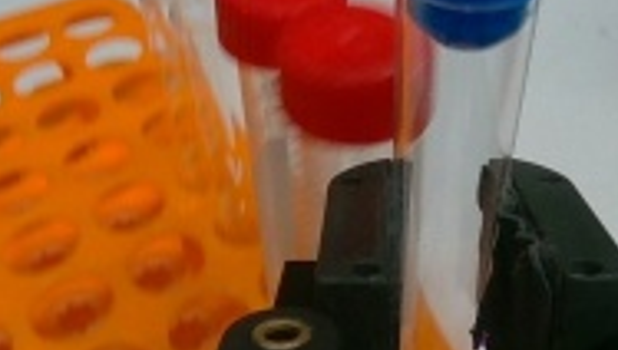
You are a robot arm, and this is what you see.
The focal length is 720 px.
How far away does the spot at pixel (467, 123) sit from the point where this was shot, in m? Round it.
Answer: 0.07 m
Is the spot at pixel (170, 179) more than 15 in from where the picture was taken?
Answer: no
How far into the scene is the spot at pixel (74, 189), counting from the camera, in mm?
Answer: 191 mm
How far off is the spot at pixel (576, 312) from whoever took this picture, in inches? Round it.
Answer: 3 in
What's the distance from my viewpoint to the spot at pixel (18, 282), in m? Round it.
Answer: 0.17 m
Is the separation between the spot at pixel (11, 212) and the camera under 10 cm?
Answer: no
